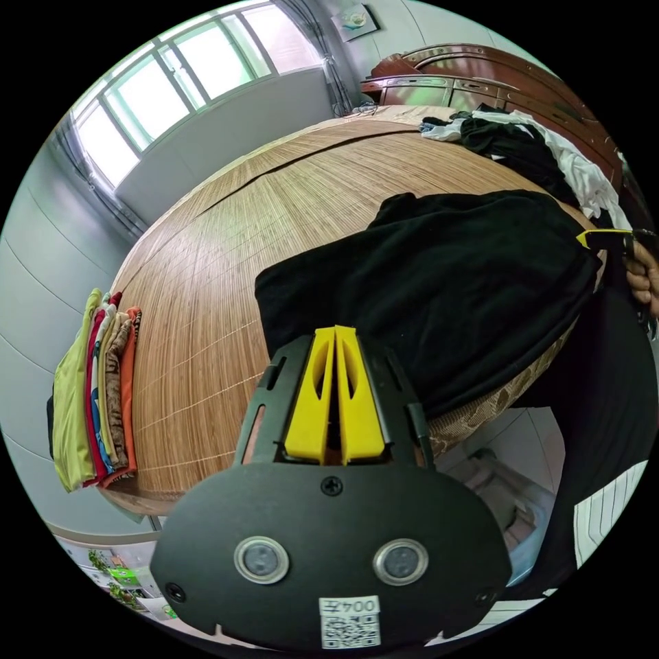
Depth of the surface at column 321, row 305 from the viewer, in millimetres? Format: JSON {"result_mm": 207}
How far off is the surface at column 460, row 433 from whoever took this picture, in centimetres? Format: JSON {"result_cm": 17.3}
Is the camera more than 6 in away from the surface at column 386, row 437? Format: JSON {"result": false}
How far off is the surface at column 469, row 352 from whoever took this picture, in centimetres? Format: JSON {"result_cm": 15.2}
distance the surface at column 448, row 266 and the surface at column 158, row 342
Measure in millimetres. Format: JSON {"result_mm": 525}
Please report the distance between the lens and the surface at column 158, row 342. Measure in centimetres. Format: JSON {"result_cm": 31.4}
